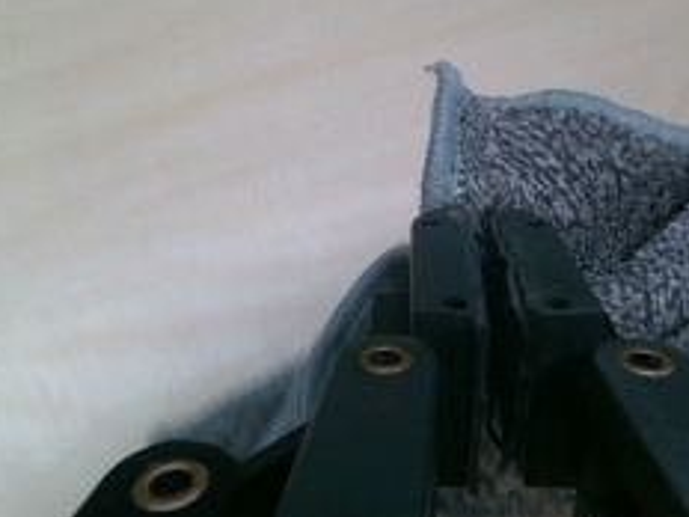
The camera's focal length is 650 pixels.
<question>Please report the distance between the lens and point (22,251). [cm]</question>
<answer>18.0 centimeters.</answer>
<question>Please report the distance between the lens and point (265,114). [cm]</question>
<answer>21.9 centimeters.</answer>
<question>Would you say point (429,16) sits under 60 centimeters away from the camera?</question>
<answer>Yes.</answer>
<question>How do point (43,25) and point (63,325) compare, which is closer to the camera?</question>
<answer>Point (63,325).</answer>
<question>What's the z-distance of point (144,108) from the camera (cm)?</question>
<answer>21.3 centimeters.</answer>
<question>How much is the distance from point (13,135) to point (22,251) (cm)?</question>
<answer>4.2 centimeters.</answer>
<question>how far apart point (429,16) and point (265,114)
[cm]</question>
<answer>9.3 centimeters.</answer>
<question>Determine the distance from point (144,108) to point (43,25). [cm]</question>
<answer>5.1 centimeters.</answer>
